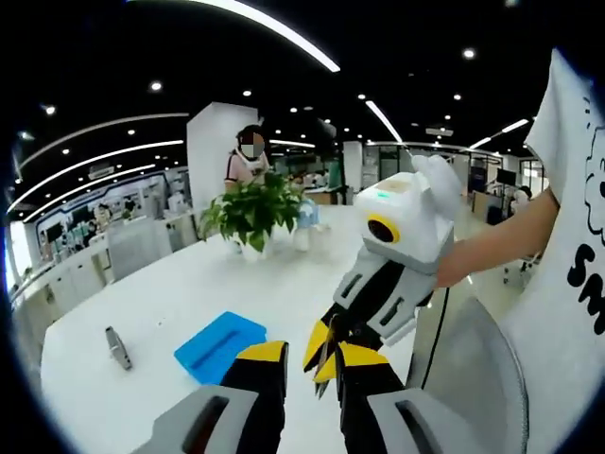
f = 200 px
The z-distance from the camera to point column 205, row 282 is 24.6 inches.
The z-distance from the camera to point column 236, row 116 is 97.2 inches.
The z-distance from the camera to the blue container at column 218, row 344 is 14.3 inches.
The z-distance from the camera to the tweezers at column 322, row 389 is 6.5 inches.
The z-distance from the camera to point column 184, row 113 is 87.3 inches.
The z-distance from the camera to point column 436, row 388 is 7.9 inches.
